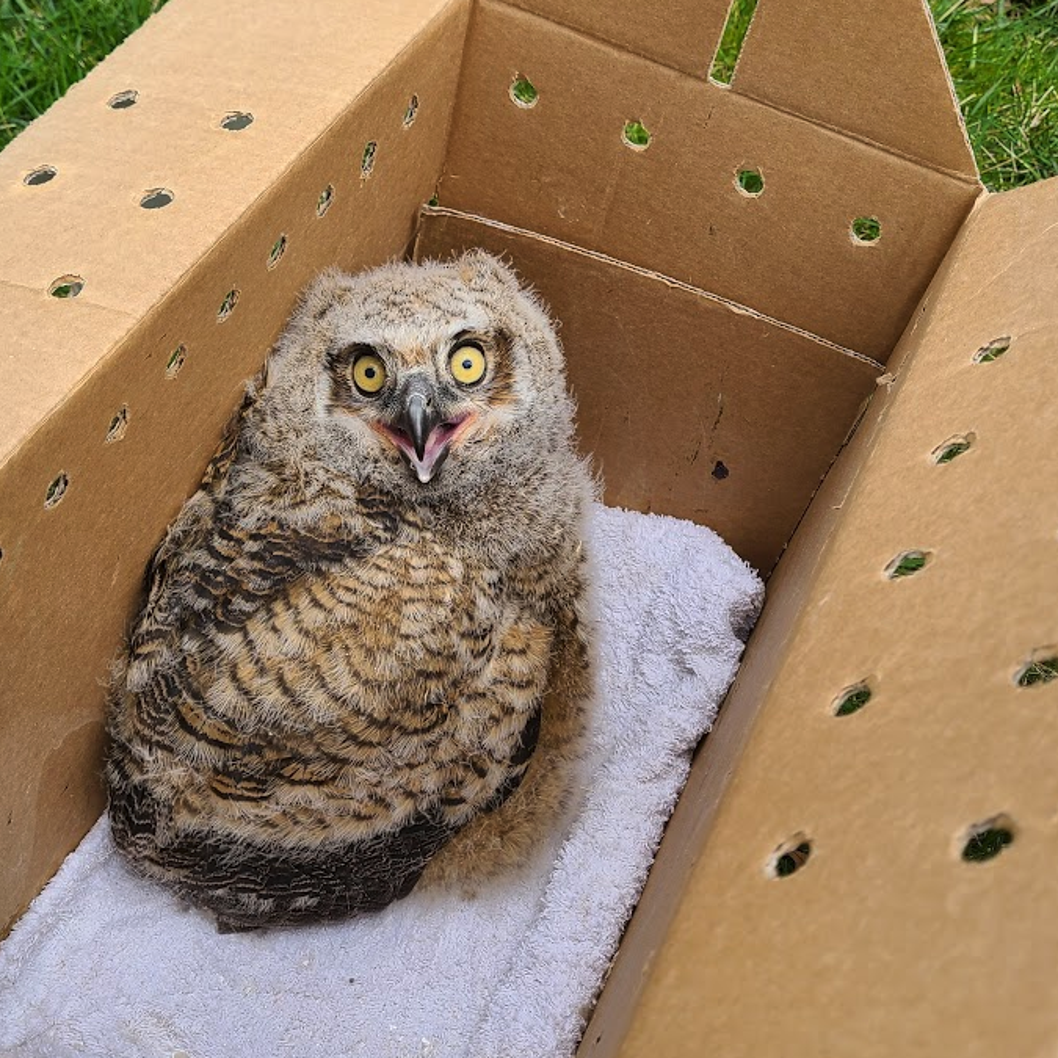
Is the great horned owlet at (365, 610) at less than 57 inches from the camera? yes
Is the spot at pixel (842, 356) at less than 71 inches from the camera? yes
Is the spot at pixel (456, 887) at less than 52 inches from the camera? yes
Is the spot at pixel (688, 0) at less than 70 inches from the camera? yes
Is the spot at pixel (753, 427) at less than 20 inches from the camera? no
